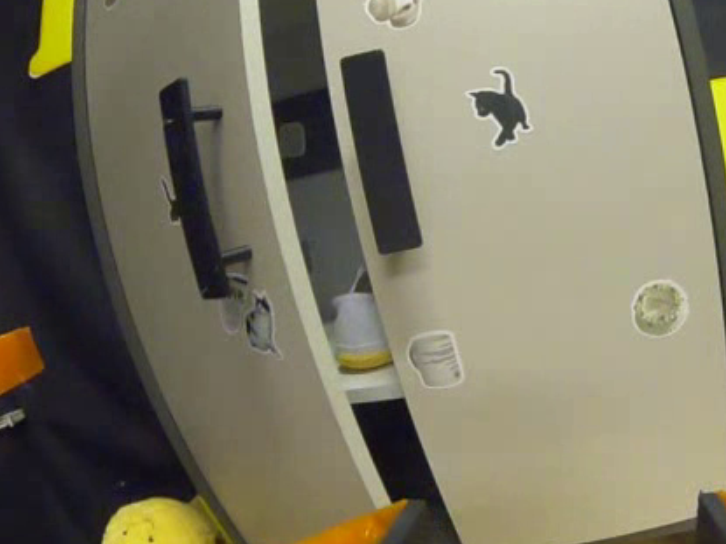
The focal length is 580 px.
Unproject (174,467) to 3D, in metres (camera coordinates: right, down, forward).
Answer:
(-0.370, 0.389, 0.930)

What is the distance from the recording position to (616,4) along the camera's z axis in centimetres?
32.2

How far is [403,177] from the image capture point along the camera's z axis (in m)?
0.38

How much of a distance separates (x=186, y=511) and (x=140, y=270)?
1.668 feet

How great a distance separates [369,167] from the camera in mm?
379

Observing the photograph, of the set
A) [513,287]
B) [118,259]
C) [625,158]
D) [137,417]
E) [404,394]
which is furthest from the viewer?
[137,417]

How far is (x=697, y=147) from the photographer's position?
330mm

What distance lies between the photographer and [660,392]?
1.235 ft

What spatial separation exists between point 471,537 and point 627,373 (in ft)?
0.75

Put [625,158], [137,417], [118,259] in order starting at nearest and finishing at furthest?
[625,158], [118,259], [137,417]

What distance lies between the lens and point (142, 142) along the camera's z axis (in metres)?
0.42

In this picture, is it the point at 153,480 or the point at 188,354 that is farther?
the point at 153,480

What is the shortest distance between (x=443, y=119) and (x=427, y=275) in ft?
0.41

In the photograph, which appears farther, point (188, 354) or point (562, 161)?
point (188, 354)

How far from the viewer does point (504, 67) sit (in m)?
0.35

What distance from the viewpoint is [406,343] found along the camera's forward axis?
420 mm

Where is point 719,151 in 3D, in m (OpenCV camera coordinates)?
(0.245, -0.099, 0.328)

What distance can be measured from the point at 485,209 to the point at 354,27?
181 millimetres

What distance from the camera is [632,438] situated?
39.1 centimetres

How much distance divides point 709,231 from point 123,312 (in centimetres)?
53.1

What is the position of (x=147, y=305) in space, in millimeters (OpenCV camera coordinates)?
(-204, 34, 495)

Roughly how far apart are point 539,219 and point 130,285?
1.254 feet
